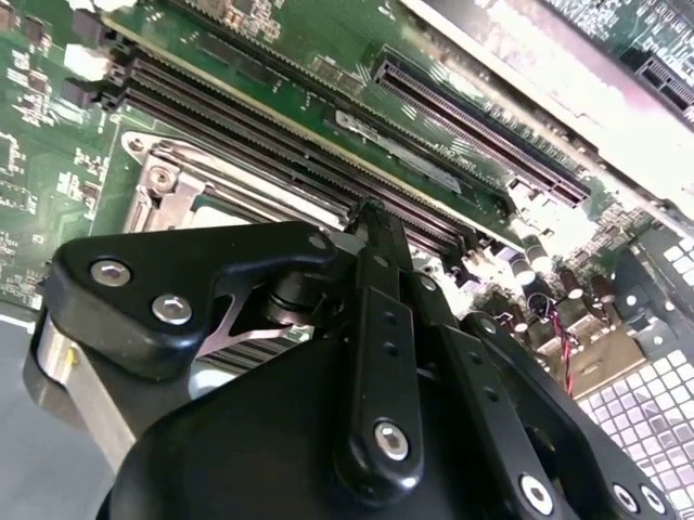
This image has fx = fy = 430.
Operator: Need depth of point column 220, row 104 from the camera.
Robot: 13.8 centimetres
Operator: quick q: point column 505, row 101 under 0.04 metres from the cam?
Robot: no
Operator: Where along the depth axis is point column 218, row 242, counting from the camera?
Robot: 9.5 centimetres
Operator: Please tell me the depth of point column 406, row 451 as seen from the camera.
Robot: 6.3 centimetres
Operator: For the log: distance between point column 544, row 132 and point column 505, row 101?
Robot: 0.9 centimetres
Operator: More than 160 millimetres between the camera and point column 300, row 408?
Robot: no
